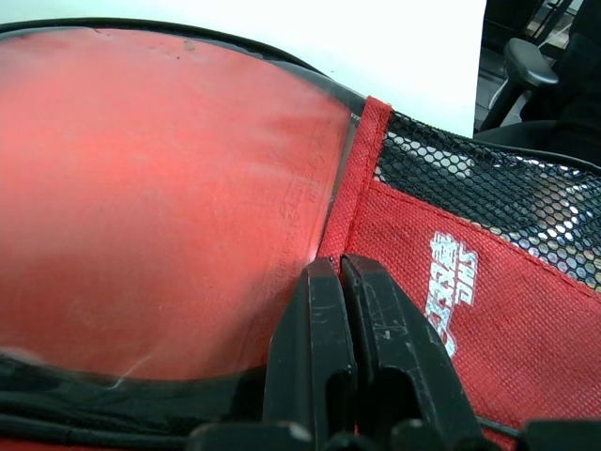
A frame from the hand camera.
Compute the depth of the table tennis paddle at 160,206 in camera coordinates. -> 10.8 centimetres.
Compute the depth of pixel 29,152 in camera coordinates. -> 11.0 centimetres.
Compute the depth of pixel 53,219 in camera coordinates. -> 10.0 centimetres.
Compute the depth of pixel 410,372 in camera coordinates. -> 6.0 centimetres.
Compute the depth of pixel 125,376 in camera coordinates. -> 8.4 centimetres.
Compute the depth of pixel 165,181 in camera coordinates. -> 11.3 centimetres.
